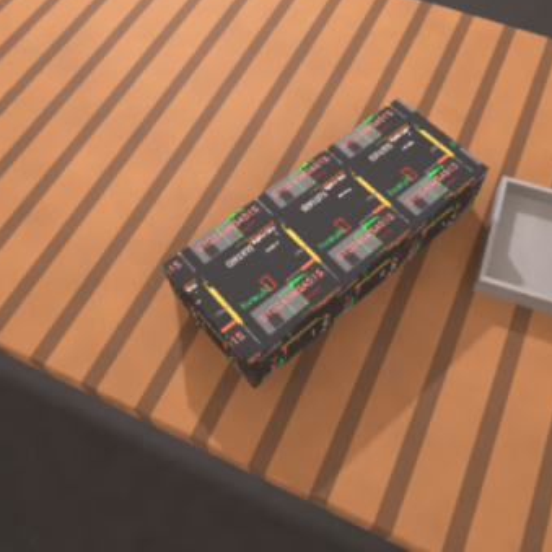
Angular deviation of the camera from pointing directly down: 27 deg
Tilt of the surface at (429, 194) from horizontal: 0 deg
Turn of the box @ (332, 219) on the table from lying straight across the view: 40 deg
